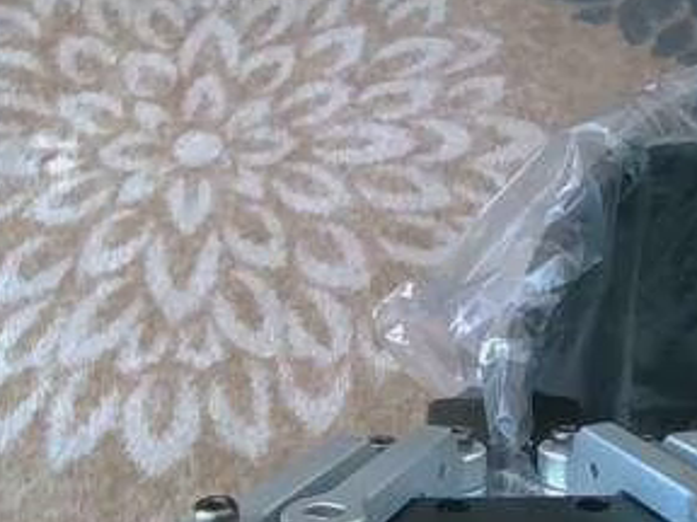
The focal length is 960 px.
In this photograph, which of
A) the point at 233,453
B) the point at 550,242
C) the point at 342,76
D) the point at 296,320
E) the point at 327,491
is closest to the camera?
the point at 327,491

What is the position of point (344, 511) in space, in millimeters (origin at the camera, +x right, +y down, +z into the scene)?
(0, 35, 138)

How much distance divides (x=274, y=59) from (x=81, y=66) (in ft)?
0.442

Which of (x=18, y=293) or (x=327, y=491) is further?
(x=18, y=293)

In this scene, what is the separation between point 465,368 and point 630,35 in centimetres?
57.8

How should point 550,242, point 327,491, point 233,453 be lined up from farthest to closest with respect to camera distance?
point 233,453 → point 550,242 → point 327,491

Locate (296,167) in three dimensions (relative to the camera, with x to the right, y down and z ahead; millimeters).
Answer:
(-33, -61, 626)

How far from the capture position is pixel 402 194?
24.06 inches

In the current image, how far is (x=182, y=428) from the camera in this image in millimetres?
526

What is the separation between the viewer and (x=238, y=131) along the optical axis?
647 mm

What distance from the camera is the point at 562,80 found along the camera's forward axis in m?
0.663

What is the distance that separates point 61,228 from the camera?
0.605 m

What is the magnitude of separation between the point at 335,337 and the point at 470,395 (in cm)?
37.8

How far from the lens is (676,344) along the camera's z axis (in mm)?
218

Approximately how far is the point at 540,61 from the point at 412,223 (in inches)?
6.88

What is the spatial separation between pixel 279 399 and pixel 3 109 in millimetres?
296

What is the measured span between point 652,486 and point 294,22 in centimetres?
60.8

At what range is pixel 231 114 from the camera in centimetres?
65.6

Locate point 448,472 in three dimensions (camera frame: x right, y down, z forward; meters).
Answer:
(0.017, 0.035, 0.162)

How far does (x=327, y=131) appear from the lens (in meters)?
0.644

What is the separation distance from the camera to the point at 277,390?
537 mm

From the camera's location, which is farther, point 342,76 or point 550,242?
point 342,76

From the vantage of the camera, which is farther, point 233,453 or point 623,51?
point 623,51
